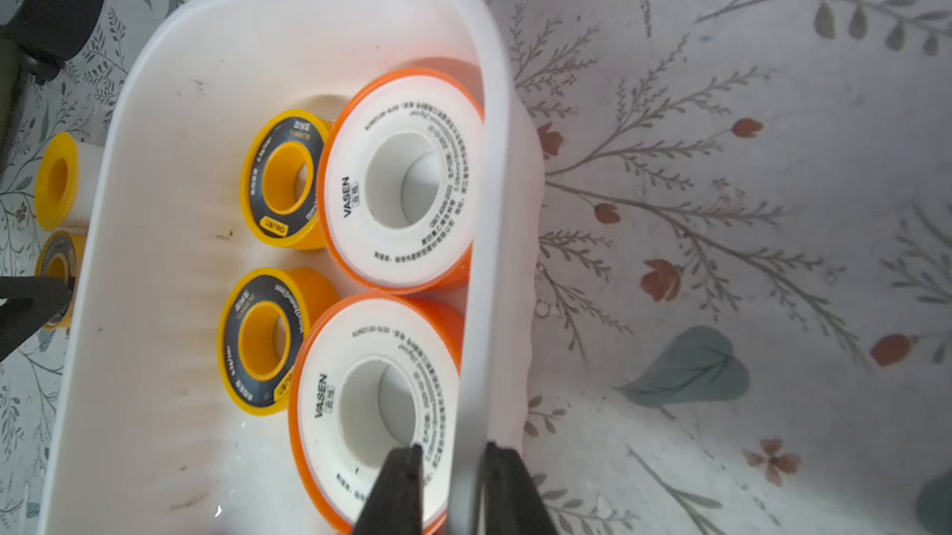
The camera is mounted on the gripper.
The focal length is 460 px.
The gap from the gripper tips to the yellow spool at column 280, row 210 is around 121mm.
